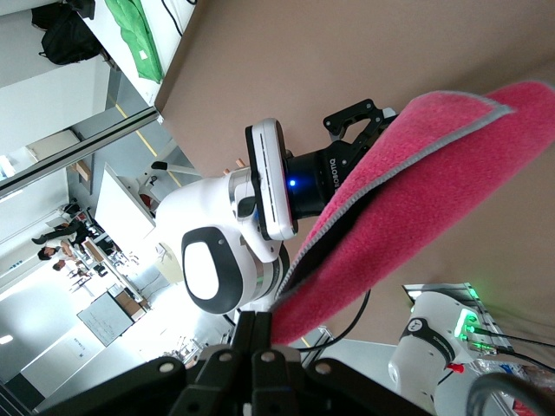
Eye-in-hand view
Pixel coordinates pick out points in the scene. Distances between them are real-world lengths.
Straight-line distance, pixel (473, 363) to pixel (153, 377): 1.05 m.
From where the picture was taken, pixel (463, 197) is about 0.19 m away.
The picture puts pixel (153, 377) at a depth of 0.10 m.
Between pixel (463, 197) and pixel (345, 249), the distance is 0.07 m.
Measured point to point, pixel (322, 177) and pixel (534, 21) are 0.39 m apart.
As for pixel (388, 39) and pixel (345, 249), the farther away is pixel (388, 39).
